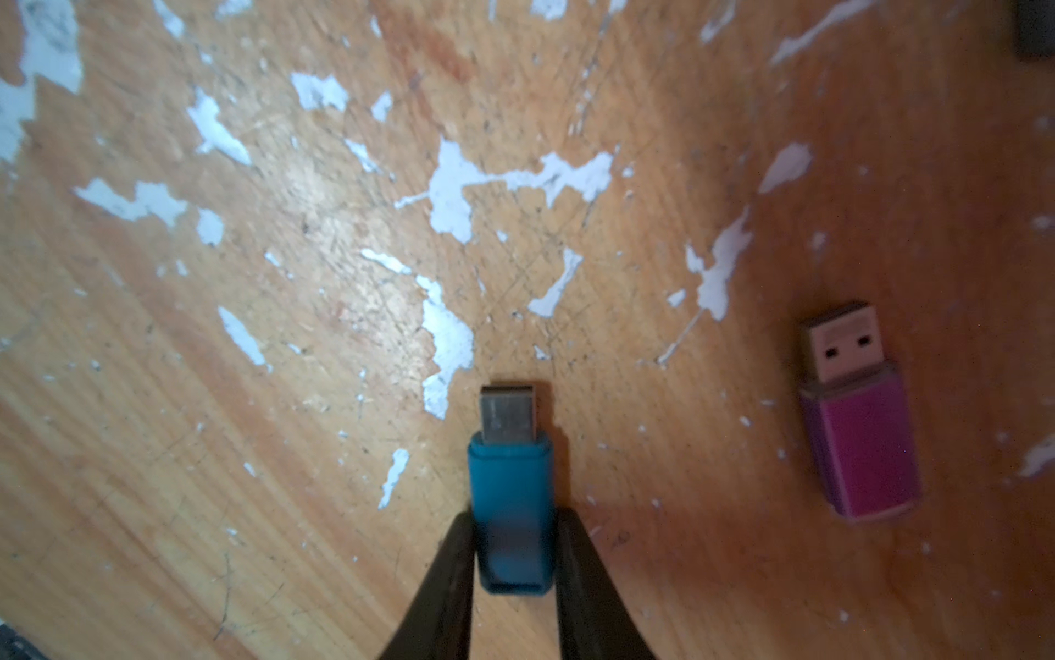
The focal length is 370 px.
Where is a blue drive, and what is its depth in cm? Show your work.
Position in the image: (511, 471)
Endpoints: (473, 515), (554, 512)
Span in pixels = sqrt((554 - 473)^2 + (515 - 512)^2) = 81 px
Physical span: about 1.9 cm
Depth = focal length * physical span / span in pixels = 370 * 1.9 / 81 = 8.7 cm
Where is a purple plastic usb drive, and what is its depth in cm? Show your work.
Position in the image: (851, 395)
Endpoints: (835, 309), (876, 518)
Span in pixels = sqrt((876 - 835)^2 + (518 - 309)^2) = 213 px
Physical span: about 4.7 cm
Depth = focal length * physical span / span in pixels = 370 * 4.7 / 213 = 8.2 cm
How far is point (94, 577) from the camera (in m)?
0.114
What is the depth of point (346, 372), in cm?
8.8
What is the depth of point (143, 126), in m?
0.074
